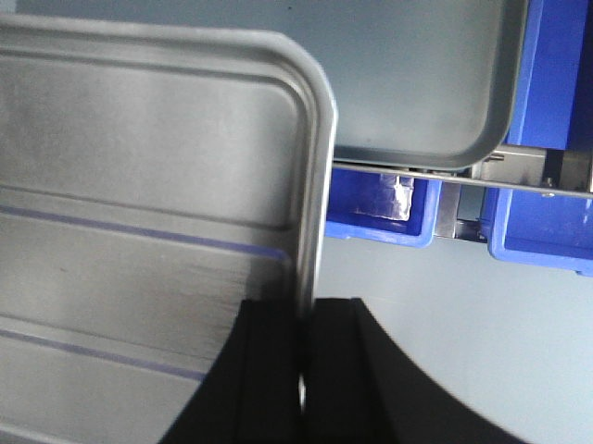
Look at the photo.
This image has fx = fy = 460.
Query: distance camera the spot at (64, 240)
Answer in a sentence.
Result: Measured from the camera, the spot at (64, 240) is 13.7 centimeters away.
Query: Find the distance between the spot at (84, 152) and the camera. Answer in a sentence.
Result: The camera is separated from the spot at (84, 152) by 12.9 centimeters.
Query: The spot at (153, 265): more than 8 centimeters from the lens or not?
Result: Yes
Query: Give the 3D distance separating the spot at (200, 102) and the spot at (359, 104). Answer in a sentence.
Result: A straight line from the spot at (200, 102) to the spot at (359, 104) would be 18.5 centimeters long.
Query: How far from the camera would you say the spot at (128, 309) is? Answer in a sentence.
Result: In camera coordinates, the spot at (128, 309) has a depth of 13.9 centimeters.
